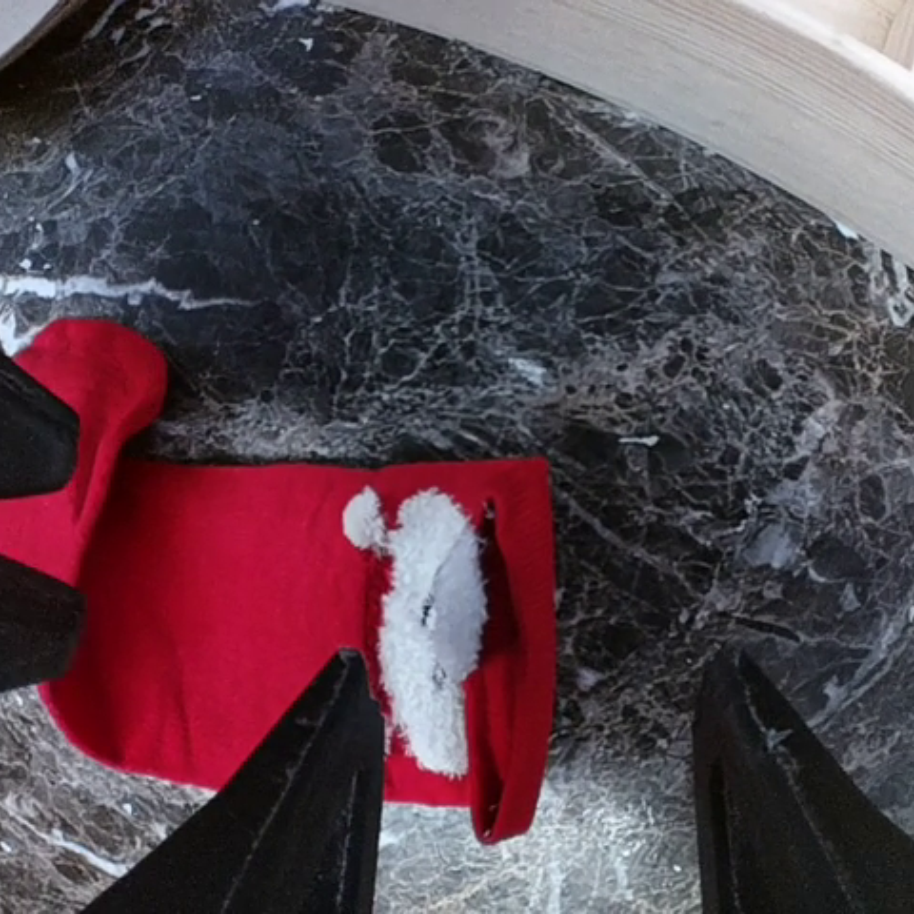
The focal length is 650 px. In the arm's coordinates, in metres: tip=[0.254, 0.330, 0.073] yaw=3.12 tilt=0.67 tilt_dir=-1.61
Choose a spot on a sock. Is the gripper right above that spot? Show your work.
Sock: at (223, 579)
Where the gripper would land: (540, 633)
Offset right in the image ≈ -0.073 m
Offset up in the image ≈ 0.005 m
Image right, in the arm's axes = (cos(yaw), sin(yaw)) = (cos(3.12), sin(3.12)) = (-1.000, 0.022)
Image up, in the arm's axes = (-sin(yaw), cos(yaw)) = (-0.022, -1.000)
Move = offset right · image right + offset up · image up = -0.073 · (-1.000, 0.022) + 0.005 · (-0.022, -1.000) = (0.073, -0.007) m
Target = tip + move = (0.254, 0.330) + (0.073, -0.007) = (0.327, 0.323) m
Length of the move = √(0.073² + (-0.007)²) = 0.073 m
Lined up (within 0.02 m)? 0.073 ≥ 0.02, so no
